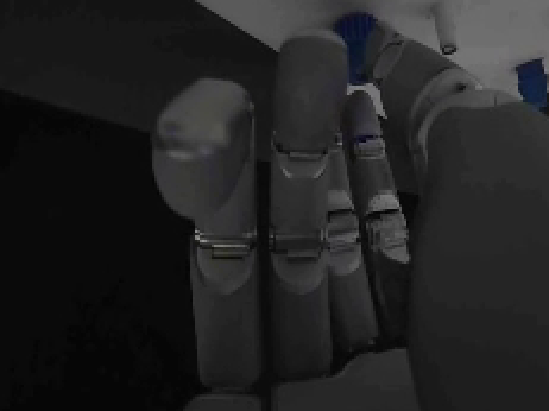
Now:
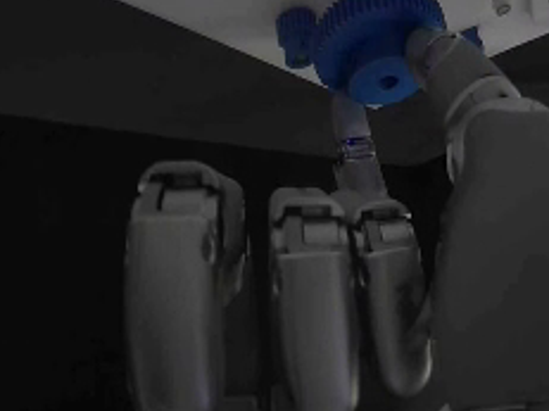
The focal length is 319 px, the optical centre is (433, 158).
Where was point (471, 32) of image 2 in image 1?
[535, 63]
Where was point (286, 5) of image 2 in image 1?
[350, 9]
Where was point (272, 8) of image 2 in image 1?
[330, 9]
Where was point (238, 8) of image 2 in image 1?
[291, 3]
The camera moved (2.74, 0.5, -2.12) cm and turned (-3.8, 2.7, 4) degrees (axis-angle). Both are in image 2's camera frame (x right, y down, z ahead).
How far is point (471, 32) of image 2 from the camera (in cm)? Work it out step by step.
In image 1: (535, 63)
Lens distortion: too large to triangulate
Depth ≈ 21.8 cm
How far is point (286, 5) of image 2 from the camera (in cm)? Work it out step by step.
In image 1: (350, 9)
Lens distortion: too large to triangulate
Depth ≈ 14.1 cm
